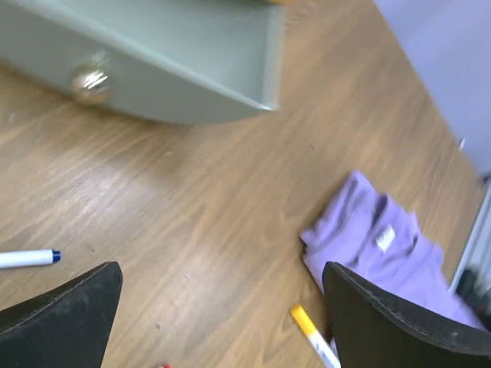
(1) How broad is the small shiny knob?
A) 2.3 centimetres
B) 1.0 centimetres
C) 0.2 centimetres
D) 0.5 centimetres
Solution: A)
(2) Now find how far the small shiny knob at (91, 83) is from the yellow pen at (321, 345).
A) 8.0 centimetres
B) 4.1 centimetres
C) 29.7 centimetres
D) 15.4 centimetres
Solution: C)
(3) Determine whether the yellow pen or the small shiny knob is closer to the camera.
A) the yellow pen
B) the small shiny knob
Solution: B)
